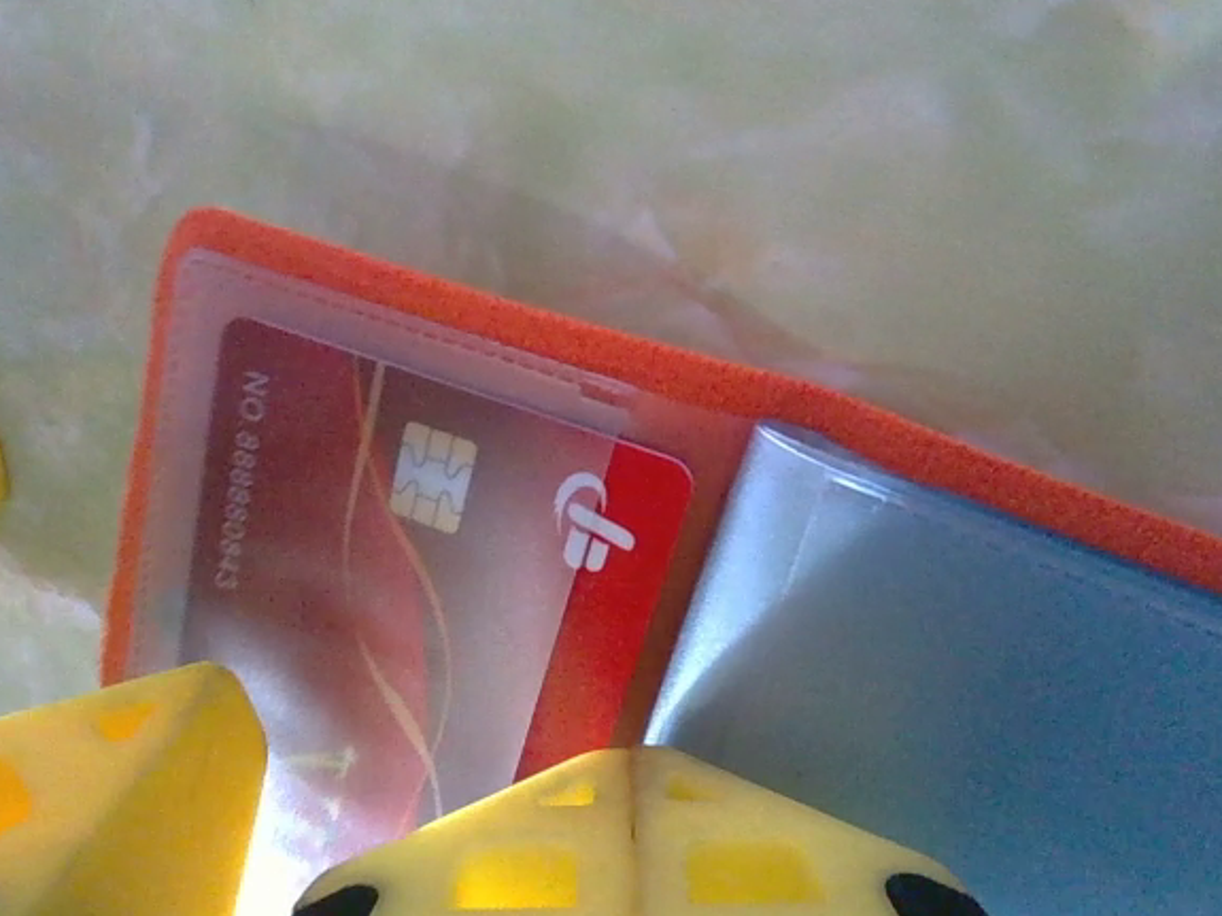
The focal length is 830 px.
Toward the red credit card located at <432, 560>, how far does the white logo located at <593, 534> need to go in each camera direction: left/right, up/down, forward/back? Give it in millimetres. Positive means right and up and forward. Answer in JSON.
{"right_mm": -18, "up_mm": -3, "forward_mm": 5}
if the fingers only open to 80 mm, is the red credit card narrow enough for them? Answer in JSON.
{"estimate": true}
